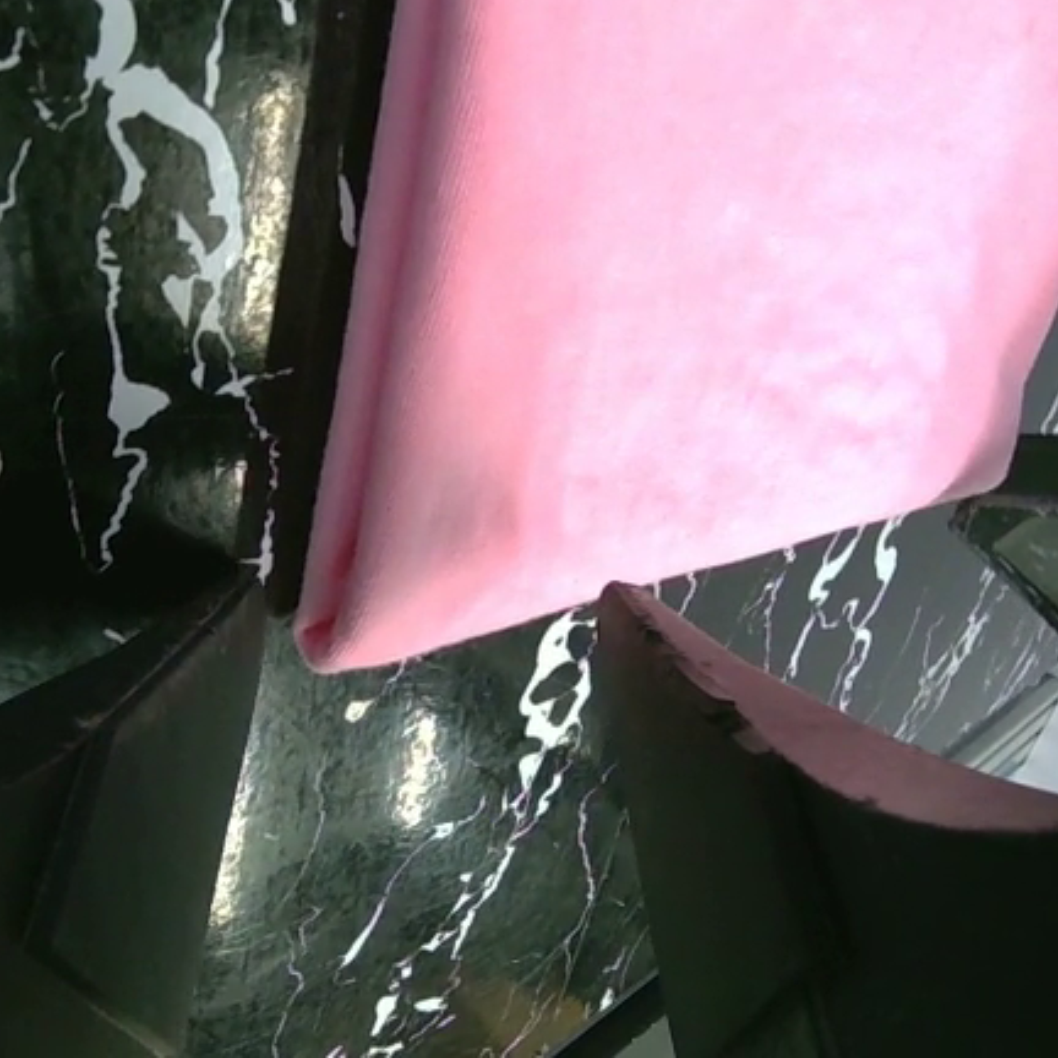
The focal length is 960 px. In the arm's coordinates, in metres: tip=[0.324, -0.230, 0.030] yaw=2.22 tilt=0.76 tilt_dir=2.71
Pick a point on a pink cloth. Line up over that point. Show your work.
Pink cloth: at (743, 165)
Where the gripper would land: (400, 586)
Offset right in the picture ≈ 0.074 m
Offset up in the picture ≈ 0.057 m
Picture right, in the arm's axes = (cos(yaw), sin(yaw)) = (cos(2.22), sin(2.22)) = (-0.605, 0.797)
Picture up, in the arm's axes = (-sin(yaw), cos(yaw)) = (-0.797, -0.605)
Move = offset right × picture right + offset up × picture up = 0.074 × (-0.605, 0.797) + 0.057 × (-0.797, -0.605) = (-0.090, 0.024) m
New position = tip + move = (0.324, -0.230) + (-0.090, 0.024) = (0.234, -0.206) m
Length of the move = √((-0.090)² + 0.024²) = 0.093 m
Lined up already (within 0.02 m)? 0.093 ≥ 0.02, so no
